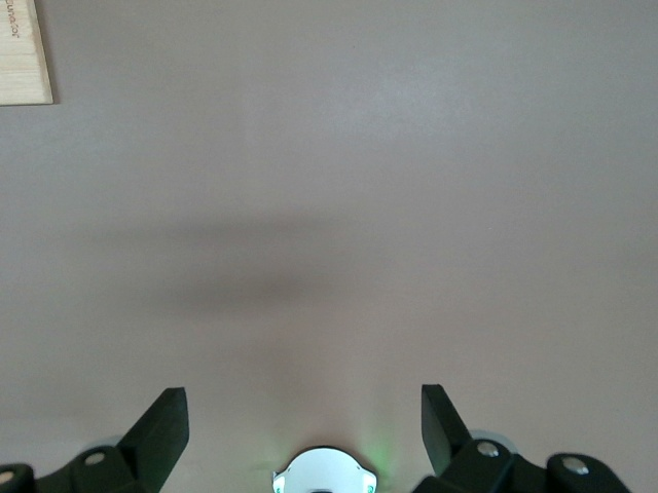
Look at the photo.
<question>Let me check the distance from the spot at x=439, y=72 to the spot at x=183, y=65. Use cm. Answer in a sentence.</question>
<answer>Taking depth into account, the spot at x=439, y=72 and the spot at x=183, y=65 are 36.6 centimeters apart.</answer>
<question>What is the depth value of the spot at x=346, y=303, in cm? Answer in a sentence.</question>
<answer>Seen from the camera, the spot at x=346, y=303 lies at a depth of 65.0 centimeters.</answer>
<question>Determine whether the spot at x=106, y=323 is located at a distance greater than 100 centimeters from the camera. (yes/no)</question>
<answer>No.</answer>
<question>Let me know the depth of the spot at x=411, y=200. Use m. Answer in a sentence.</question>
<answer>Seen from the camera, the spot at x=411, y=200 lies at a depth of 0.609 meters.</answer>
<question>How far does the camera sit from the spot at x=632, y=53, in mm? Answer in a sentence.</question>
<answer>In this image, the depth of the spot at x=632, y=53 is roughly 555 millimeters.</answer>
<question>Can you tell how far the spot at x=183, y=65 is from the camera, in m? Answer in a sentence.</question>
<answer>The camera sees the spot at x=183, y=65 at a depth of 0.566 meters.</answer>
